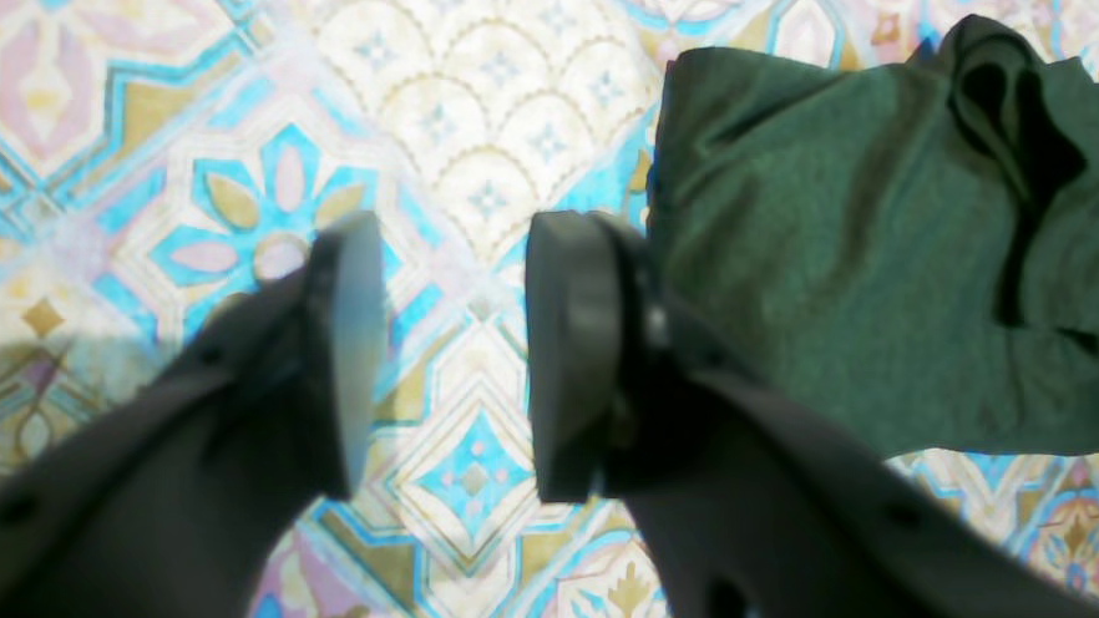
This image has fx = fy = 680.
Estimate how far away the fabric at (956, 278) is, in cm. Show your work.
Actual size: about 17.4 cm
Endpoints: (956, 25), (956, 449)
Apparent size = 449 - 25 = 424 px
Distance from the camera = focal length * actual size / apparent size = 680 * 17.4 / 424 = 27.9 cm
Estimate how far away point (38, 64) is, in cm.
17.2
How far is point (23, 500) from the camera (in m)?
0.063
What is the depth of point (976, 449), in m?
0.290
